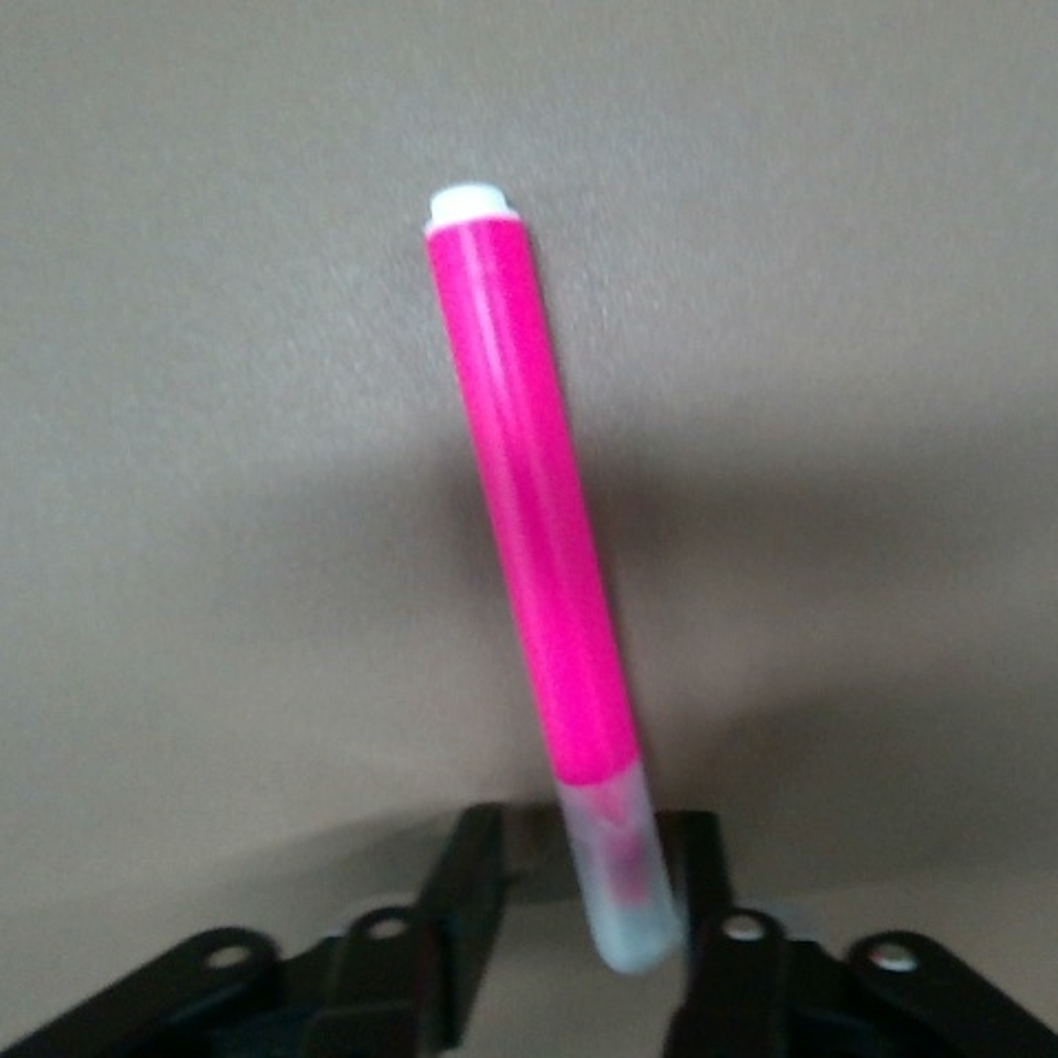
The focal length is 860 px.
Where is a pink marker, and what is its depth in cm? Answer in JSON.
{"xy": [481, 254], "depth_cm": 12.1}
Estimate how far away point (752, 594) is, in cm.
14.1
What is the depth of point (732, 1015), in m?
0.092
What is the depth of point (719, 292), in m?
0.132
